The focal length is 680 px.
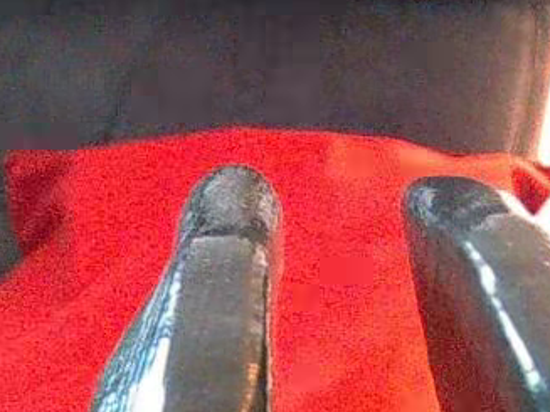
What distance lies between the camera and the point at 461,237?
0.074 metres

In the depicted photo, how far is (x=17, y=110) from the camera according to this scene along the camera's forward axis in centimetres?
50.9

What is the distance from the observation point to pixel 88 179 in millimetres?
411

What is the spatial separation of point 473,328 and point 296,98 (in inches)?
15.22

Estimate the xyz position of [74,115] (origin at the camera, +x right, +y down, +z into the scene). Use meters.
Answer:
(-0.146, -0.066, 0.493)

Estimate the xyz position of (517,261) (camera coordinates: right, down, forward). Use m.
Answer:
(0.024, 0.006, 0.068)

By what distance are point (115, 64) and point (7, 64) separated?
93 mm

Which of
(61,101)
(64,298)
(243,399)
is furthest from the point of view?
(61,101)

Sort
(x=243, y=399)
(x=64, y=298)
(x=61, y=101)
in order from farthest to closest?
(x=61, y=101)
(x=64, y=298)
(x=243, y=399)

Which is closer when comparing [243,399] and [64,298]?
[243,399]

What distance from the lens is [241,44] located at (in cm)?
45.5

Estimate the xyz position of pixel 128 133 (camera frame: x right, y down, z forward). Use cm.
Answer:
(-10.3, -5.1, 47.9)

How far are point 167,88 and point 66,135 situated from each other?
8.7 cm

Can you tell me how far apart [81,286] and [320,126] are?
181mm

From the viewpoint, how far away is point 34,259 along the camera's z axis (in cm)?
41.9

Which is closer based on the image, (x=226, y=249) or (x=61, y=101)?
(x=226, y=249)

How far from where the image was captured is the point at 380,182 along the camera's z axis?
35.8 centimetres

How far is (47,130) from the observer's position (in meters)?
0.501

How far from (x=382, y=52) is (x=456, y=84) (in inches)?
1.99

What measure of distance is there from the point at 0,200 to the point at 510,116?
14.74 inches

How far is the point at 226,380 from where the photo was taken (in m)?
0.058

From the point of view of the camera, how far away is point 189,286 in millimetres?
67

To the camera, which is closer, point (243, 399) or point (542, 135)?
point (243, 399)
